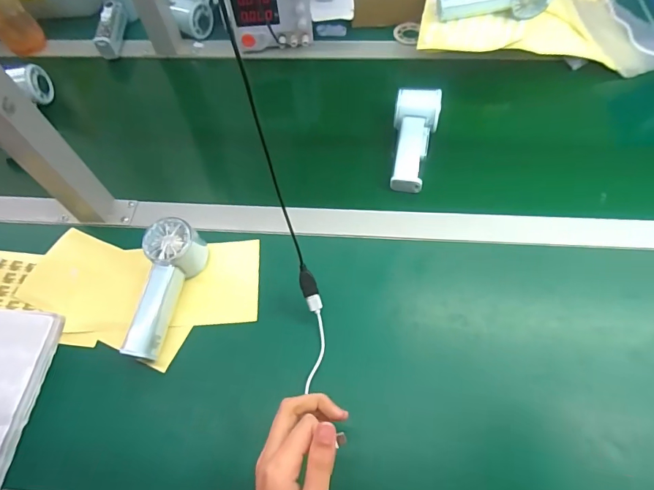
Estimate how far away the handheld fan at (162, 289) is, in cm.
46.1
